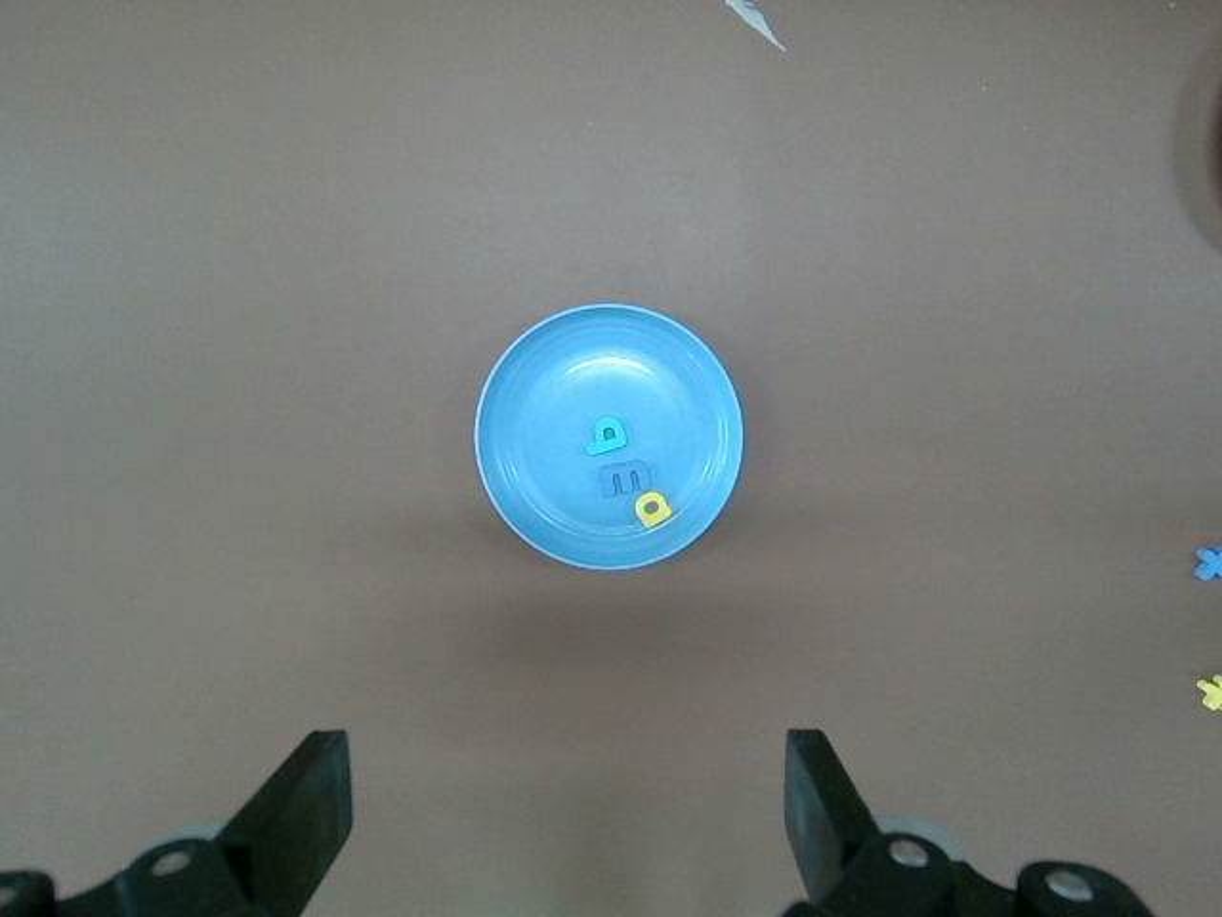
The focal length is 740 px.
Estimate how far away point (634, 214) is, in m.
0.544
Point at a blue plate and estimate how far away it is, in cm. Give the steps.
Pixel: (608, 419)
Opposite edges: (476, 436), (741, 436)
Size in pixels = 741 − 476 = 265 px
Physical size ≈ 19.6 cm
Depth = focal length × physical size / size in pixels = 740 × 19.6 / 265 = 54.7 cm
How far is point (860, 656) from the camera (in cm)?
59.5
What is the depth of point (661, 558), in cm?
55.8
